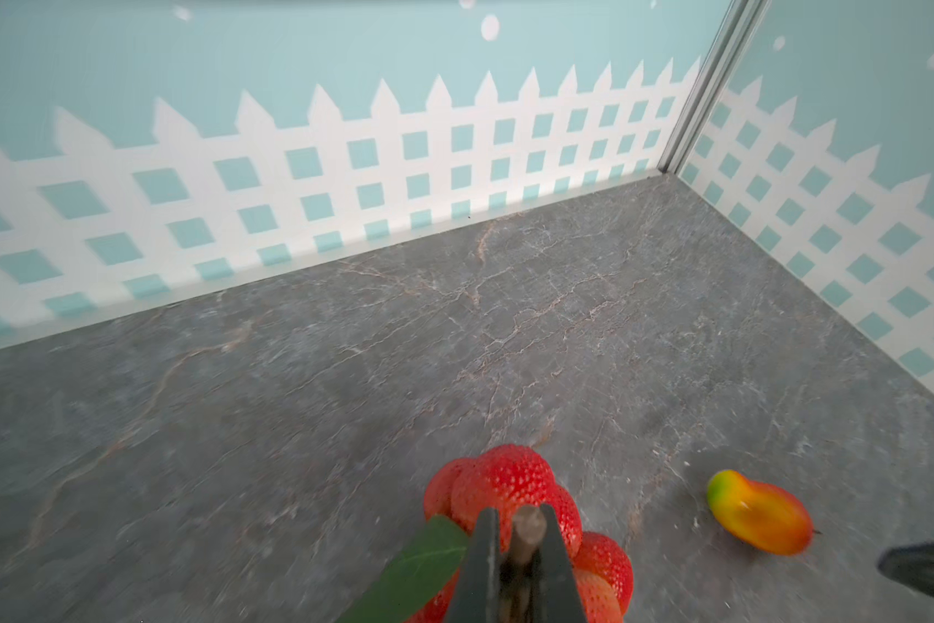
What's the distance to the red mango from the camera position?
about 28.6 centimetres

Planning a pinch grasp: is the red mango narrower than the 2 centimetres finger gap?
no

